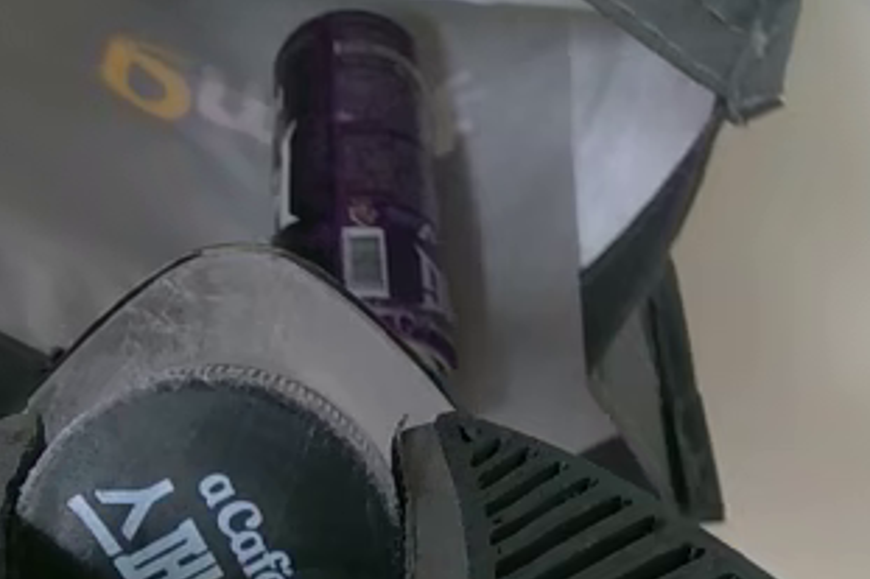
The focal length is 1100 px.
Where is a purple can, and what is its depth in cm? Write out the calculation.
Pixel: (356, 160)
Edge pixels: (280, 210), (435, 191)
Apparent size = √((435 - 280)² + (210 - 191)²) = 156 px
Actual size ≈ 5.1 cm
Depth = focal length × actual size / apparent size = 1100 × 5.1 / 156 = 36.0 cm
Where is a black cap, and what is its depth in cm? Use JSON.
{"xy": [205, 544], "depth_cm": 10.1}
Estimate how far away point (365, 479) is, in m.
0.101
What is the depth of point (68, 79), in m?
0.387
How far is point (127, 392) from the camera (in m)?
0.102
